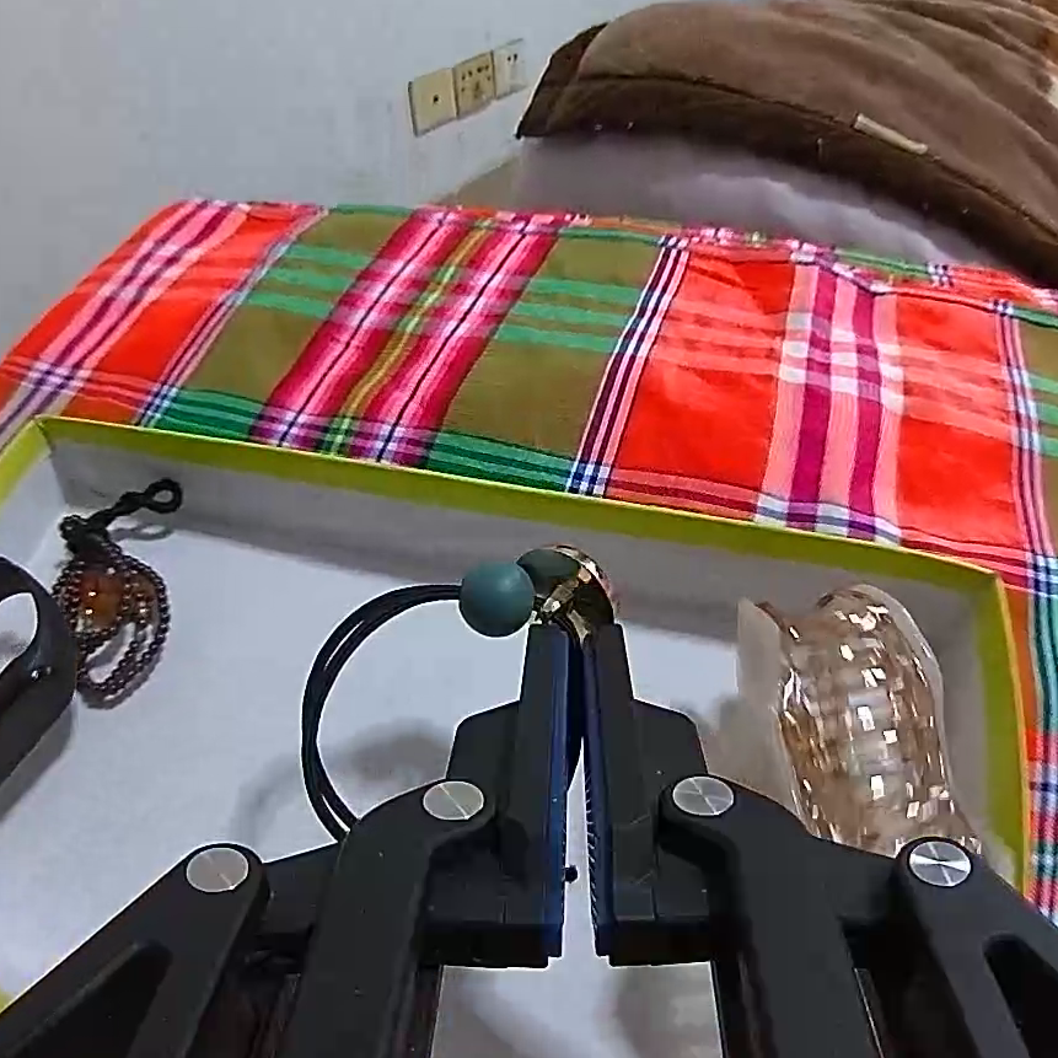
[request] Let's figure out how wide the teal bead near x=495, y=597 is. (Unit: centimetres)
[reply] 1.3 cm
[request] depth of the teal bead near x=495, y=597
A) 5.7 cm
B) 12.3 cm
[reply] B) 12.3 cm
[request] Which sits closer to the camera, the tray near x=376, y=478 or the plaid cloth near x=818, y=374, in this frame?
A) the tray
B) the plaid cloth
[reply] A) the tray
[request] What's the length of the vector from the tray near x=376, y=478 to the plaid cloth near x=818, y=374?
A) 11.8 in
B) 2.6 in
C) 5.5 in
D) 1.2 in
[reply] C) 5.5 in
